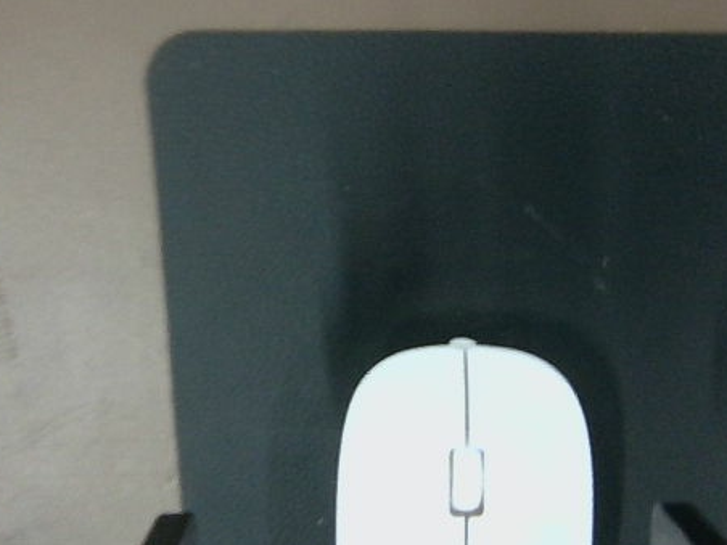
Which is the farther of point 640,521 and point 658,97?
point 640,521

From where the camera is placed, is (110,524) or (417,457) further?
(110,524)

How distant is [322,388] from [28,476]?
0.282 feet

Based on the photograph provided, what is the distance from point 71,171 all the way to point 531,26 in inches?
4.47

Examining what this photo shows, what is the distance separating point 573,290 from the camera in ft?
0.605

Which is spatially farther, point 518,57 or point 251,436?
point 251,436

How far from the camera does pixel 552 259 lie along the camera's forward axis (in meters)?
0.182

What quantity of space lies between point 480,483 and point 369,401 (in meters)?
0.032

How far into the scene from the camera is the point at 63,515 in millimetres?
210

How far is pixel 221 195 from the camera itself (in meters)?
0.181

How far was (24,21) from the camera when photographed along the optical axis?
17.1cm

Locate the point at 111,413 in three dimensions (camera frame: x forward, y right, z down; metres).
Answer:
(0.200, -0.067, 0.038)

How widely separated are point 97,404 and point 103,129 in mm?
73

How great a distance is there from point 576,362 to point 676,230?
0.133 ft

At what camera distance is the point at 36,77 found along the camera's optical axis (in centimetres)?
17.4

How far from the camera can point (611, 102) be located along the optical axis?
0.171 metres

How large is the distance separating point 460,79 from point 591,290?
0.061m

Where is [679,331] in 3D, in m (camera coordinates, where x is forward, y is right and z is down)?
(0.187, 0.079, 0.015)

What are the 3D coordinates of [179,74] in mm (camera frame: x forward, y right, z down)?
(173, -43, -46)

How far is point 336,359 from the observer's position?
0.631 ft

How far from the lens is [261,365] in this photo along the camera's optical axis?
0.194 metres
